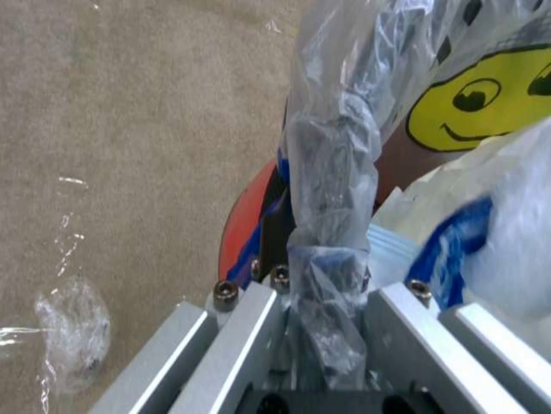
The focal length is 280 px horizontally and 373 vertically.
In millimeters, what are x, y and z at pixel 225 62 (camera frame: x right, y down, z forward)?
(-120, -260, 678)

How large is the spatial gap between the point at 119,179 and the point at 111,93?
142 millimetres

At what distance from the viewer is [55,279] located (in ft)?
1.285

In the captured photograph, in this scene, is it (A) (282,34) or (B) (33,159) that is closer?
(B) (33,159)

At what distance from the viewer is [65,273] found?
0.399 metres

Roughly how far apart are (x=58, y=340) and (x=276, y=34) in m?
0.723

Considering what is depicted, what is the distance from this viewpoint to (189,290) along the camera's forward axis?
0.462m

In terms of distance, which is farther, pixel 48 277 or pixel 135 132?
pixel 135 132

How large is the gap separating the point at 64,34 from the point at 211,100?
0.286m

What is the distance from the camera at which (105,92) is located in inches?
20.58

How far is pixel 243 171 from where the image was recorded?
0.589 m

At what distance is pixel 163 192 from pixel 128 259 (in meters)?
0.107

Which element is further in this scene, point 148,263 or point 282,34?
point 282,34

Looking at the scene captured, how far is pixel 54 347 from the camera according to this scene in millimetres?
358

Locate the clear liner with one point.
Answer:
(327, 190)

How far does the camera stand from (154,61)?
0.592 metres

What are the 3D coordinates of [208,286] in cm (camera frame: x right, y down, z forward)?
(-11.3, 10.3, 47.8)

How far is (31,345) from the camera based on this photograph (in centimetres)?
35.8
